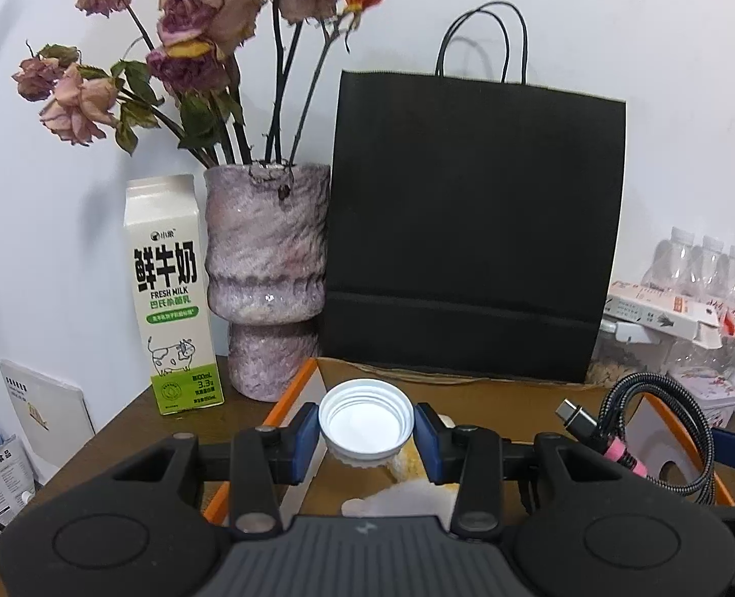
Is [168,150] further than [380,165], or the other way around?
[168,150]

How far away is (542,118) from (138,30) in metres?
0.557

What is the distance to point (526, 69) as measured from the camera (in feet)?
1.130

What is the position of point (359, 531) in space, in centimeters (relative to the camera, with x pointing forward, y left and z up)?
(5.6, 0.1, -3.9)

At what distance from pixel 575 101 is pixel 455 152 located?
0.116 meters

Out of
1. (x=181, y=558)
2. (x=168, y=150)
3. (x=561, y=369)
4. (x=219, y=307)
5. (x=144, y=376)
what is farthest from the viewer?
(x=144, y=376)

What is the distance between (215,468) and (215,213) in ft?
0.910

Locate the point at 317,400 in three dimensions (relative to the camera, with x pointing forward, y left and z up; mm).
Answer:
(315, 43, -87)

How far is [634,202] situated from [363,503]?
1.426 ft

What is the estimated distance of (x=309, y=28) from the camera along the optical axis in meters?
0.364

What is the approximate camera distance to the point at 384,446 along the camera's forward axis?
0.131 metres

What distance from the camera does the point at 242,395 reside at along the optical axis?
39.1cm

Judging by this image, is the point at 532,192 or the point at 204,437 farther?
the point at 204,437

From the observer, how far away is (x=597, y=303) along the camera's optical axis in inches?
11.38

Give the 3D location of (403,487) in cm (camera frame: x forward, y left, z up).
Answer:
(21.8, -2.3, -11.9)

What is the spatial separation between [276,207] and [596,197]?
27.1 cm

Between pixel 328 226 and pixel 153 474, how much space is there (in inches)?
11.66

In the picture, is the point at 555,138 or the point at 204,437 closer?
the point at 555,138

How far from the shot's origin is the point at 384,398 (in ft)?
0.483

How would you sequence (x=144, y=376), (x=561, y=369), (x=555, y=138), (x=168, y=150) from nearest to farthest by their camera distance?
(x=555, y=138) → (x=561, y=369) → (x=168, y=150) → (x=144, y=376)

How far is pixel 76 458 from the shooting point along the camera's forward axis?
0.255 meters

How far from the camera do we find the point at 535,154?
27.3 centimetres

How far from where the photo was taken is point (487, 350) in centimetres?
32.5
